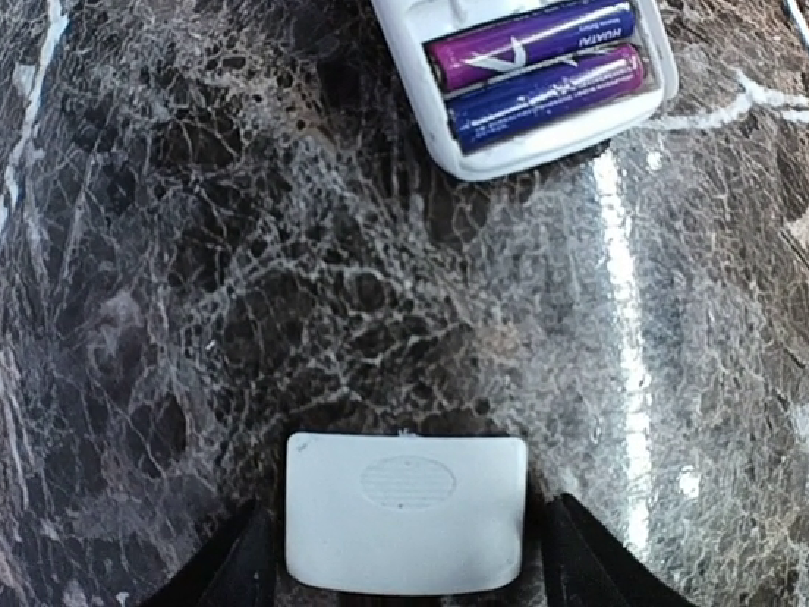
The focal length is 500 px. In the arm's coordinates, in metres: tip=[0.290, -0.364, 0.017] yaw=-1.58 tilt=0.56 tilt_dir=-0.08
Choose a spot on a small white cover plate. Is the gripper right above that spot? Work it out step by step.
Small white cover plate: pixel (405, 512)
Spot straight below the gripper: (411, 523)
Gap right in the picture ~ -0.001 m
Gap up in the picture ~ 0.004 m
Picture right, in the arm's axes = (cos(yaw), sin(yaw)) = (cos(-1.58), sin(-1.58)) = (-0.009, -1.000)
Picture up, in the arm's axes = (-sin(yaw), cos(yaw)) = (1.000, -0.009)
Move = gap right * picture right + gap up * picture up = -0.001 * (-0.009, -1.000) + 0.004 * (1.000, -0.009) = (0.004, 0.001) m
Target = tip + move = (0.290, -0.364) + (0.004, 0.001) = (0.294, -0.363) m
Length of the move = sqrt(0.004**2 + 0.001**2) = 0.004 m
Lined up (within 0.02 m)? 0.004 < 0.02, so yes
